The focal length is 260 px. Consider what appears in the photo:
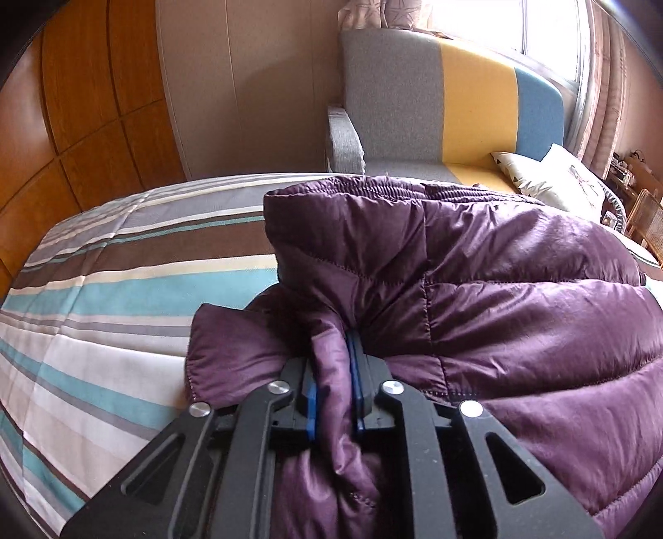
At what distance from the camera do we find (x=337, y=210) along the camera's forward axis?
0.365ft

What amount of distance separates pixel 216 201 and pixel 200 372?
8.73 inches

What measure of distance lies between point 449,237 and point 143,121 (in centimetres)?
129.3

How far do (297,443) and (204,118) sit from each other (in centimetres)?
136.8

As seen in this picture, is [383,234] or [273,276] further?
[273,276]

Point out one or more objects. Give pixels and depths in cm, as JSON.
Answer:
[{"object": "grey-yellow-blue sofa", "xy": [435, 103], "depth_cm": 68.4}, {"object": "bed", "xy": [124, 290], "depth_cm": 17.6}]

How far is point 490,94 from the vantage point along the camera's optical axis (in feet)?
2.066

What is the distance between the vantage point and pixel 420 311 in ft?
0.340

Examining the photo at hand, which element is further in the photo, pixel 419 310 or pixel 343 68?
pixel 343 68

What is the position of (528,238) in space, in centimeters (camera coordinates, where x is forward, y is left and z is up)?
(11.3, -11.3, 2.1)

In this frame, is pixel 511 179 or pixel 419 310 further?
pixel 511 179

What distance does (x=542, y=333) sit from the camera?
87mm

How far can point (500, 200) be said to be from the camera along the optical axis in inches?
5.32

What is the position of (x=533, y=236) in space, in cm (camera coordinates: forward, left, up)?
(11.2, -11.9, 2.2)

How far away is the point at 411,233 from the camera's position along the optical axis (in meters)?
0.115

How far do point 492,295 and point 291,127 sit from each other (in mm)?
1190

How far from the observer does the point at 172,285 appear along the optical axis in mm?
177

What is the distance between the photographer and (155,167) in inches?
36.74
